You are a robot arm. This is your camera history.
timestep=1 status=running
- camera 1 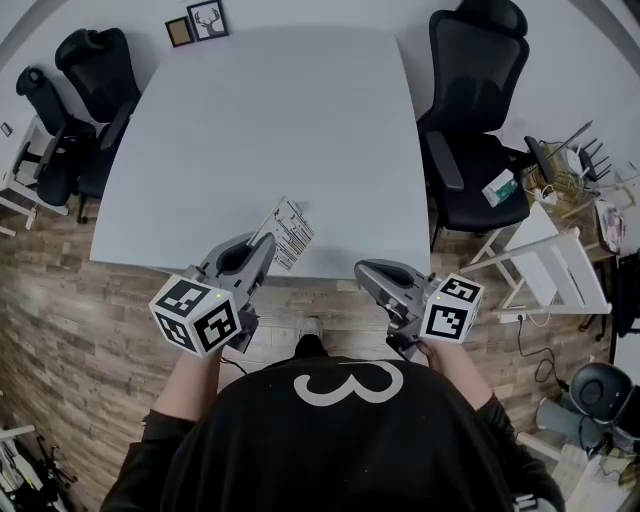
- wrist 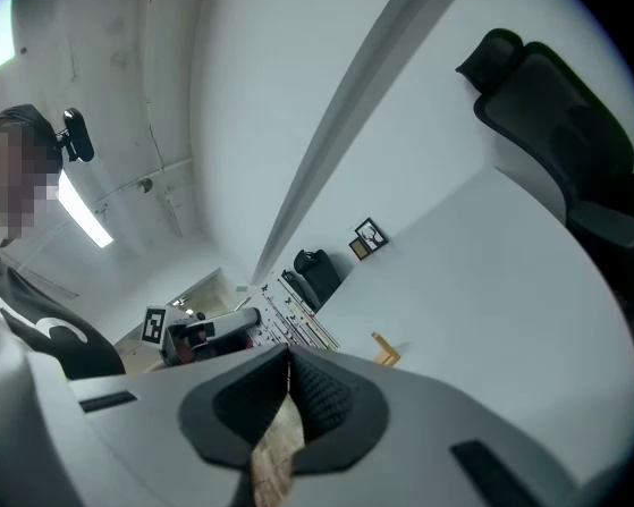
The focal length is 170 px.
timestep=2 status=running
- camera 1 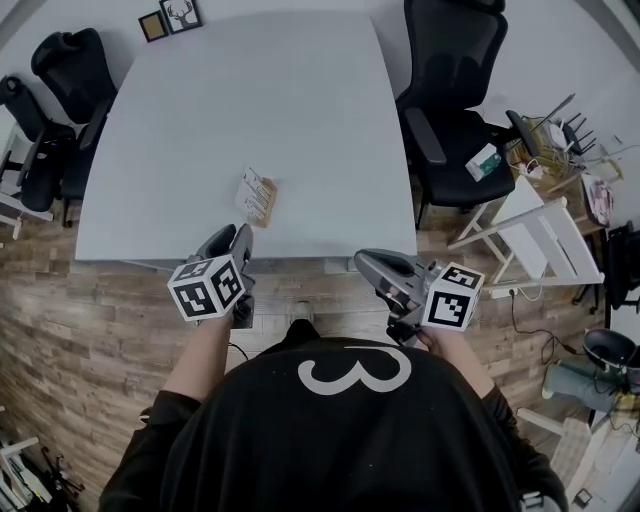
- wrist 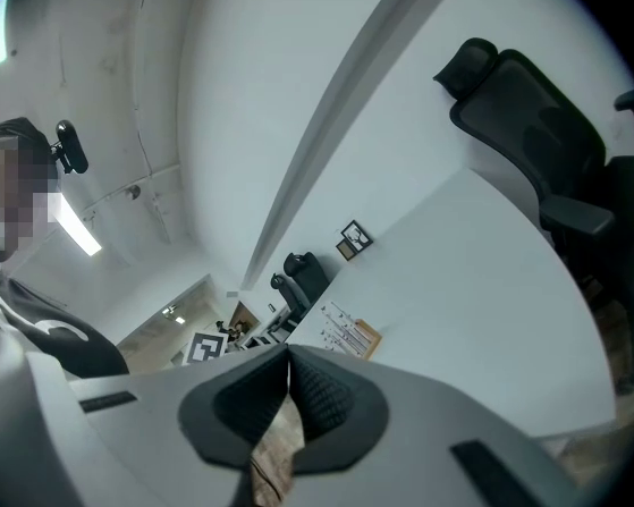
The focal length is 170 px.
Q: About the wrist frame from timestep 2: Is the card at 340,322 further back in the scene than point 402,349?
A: yes
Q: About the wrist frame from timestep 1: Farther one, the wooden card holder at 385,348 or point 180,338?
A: the wooden card holder at 385,348
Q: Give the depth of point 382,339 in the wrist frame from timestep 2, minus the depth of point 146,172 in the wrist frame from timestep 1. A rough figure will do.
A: -1.1 m
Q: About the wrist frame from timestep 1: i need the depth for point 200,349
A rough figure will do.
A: roughly 0.2 m
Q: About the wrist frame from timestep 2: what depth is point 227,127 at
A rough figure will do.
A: roughly 1.1 m
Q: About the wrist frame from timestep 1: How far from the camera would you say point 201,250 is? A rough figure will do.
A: roughly 2.8 m
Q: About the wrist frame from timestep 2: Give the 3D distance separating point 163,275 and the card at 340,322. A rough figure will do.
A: roughly 3.3 m
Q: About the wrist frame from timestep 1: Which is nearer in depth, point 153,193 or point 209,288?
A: point 153,193
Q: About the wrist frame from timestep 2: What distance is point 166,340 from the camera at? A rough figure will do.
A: roughly 3.8 m
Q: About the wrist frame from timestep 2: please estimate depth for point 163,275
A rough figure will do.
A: roughly 2.3 m
